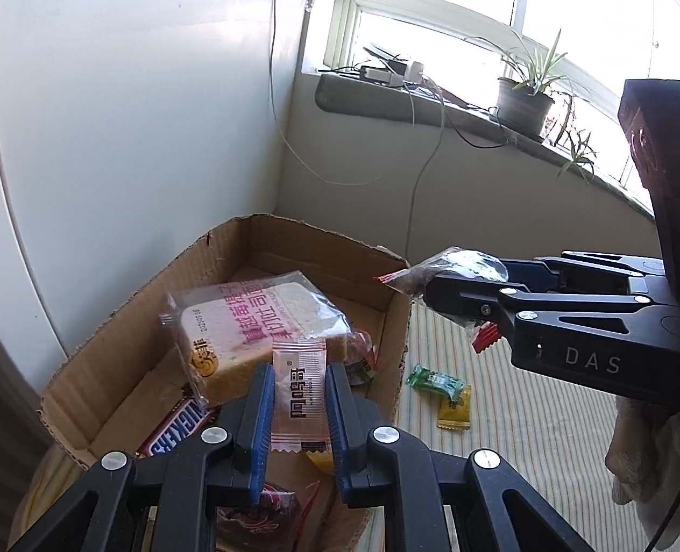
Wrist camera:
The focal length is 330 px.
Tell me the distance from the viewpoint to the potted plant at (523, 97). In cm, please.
55.9 cm from the camera.
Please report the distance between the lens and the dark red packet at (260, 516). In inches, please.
4.8 in or so.
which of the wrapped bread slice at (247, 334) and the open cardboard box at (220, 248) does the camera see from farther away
The open cardboard box sits farther back.
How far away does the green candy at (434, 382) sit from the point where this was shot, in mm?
The camera is 254 mm from the green candy at (434, 382).
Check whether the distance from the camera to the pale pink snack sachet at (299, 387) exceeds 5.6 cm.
yes
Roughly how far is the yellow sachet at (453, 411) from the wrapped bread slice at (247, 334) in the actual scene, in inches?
The distance is about 6.7 in.
